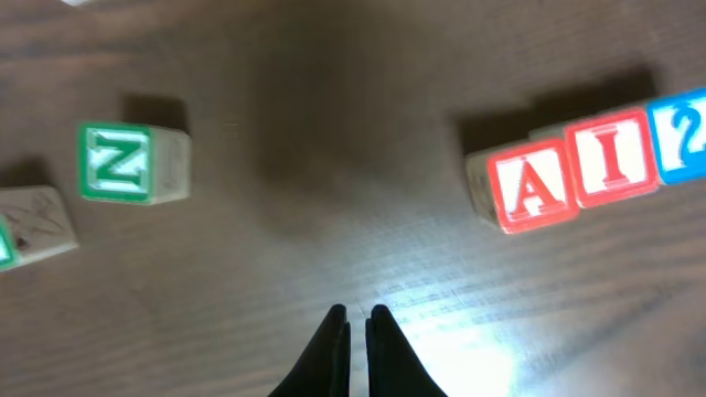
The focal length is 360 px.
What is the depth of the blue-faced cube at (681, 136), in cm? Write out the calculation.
Actual size ~ 3.1 cm
Endpoints: (675, 96), (689, 179)
Size in pixels = sqrt((689 - 675)**2 + (179 - 96)**2) = 84 px
Depth = focal length * actual size / size in pixels = 360 * 3.1 / 84 = 13.3 cm
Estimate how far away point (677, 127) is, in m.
0.13
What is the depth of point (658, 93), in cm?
15.6
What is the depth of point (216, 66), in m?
0.16
